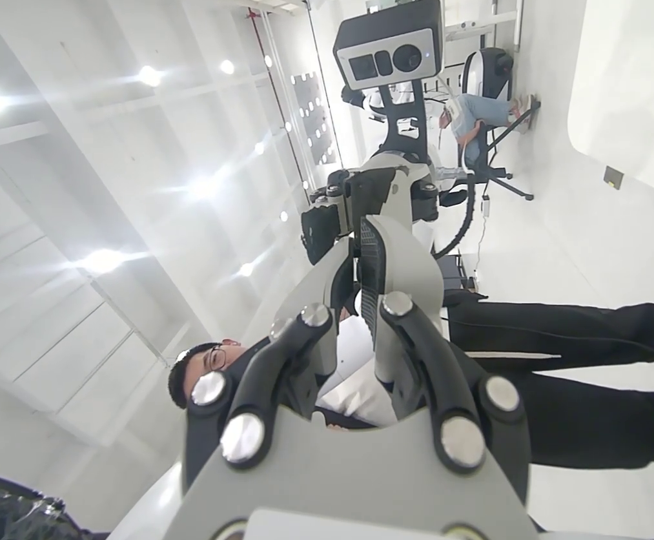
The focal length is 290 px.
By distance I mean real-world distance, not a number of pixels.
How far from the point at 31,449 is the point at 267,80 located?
23.590 feet

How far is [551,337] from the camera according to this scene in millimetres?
670

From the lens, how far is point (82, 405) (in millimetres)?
4614

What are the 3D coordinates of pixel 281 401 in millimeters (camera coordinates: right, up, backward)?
(-11, -33, -79)

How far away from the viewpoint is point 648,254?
106.3 cm

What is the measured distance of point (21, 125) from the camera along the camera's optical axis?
3719 millimetres

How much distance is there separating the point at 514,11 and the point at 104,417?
679.7 cm

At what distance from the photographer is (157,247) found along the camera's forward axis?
15.634 feet

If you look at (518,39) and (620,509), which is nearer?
(620,509)

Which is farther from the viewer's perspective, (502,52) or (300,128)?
(300,128)

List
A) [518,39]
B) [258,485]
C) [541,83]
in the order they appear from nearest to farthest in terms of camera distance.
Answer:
[258,485], [541,83], [518,39]

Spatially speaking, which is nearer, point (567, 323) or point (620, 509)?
point (567, 323)

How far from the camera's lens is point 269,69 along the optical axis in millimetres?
6317

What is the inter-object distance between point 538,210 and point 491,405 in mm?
2509

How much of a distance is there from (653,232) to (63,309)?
5917 mm

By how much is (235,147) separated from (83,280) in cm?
325.4

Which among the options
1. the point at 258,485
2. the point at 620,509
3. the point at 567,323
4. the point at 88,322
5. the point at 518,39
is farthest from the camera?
the point at 88,322

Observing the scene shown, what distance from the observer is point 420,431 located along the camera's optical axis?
2.50 inches

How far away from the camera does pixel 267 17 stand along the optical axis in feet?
20.36

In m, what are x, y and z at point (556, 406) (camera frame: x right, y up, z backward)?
(0.510, -0.298, -0.628)

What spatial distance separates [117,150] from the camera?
14.099 feet

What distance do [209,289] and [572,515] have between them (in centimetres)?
527.1

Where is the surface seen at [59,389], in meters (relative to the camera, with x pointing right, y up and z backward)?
(-3.493, -1.521, -4.423)
